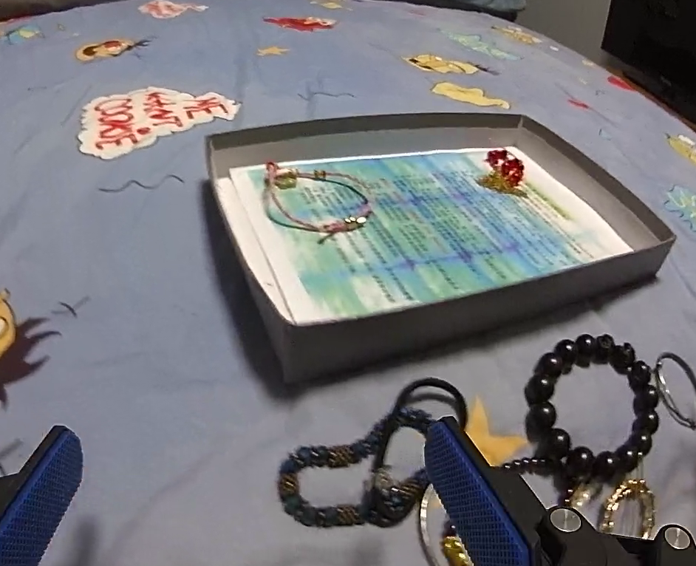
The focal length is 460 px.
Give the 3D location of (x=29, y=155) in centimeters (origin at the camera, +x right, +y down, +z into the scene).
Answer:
(-25.9, -11.2, 30.0)

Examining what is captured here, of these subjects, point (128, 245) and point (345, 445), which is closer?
point (345, 445)

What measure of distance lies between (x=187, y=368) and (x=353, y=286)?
0.096 meters

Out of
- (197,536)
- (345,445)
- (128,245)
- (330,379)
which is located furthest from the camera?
(128,245)

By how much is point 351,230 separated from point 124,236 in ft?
0.450

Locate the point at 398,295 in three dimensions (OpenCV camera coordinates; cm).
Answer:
(2.7, 0.7, 23.8)

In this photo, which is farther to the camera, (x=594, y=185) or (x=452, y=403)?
(x=594, y=185)

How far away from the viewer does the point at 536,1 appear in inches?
73.65

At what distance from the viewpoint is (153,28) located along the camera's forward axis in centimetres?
63.6

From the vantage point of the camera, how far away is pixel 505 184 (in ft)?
1.143

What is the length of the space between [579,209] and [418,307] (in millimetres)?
237

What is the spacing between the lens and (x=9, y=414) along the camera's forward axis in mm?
142

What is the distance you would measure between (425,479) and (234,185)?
0.224 m

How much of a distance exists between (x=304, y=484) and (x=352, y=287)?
109mm

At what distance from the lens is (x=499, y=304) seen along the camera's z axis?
0.207m

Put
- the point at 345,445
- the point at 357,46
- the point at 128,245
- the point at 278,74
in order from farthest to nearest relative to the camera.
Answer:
the point at 357,46, the point at 278,74, the point at 128,245, the point at 345,445

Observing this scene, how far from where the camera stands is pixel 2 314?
0.184 metres

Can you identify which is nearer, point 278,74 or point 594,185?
point 594,185

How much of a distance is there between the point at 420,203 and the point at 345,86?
0.768 ft

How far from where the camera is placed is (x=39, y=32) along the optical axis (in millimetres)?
603

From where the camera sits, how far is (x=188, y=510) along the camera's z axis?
5.43 inches

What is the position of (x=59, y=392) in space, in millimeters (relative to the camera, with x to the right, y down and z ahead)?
(-118, 46, 157)

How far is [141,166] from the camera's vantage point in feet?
0.995
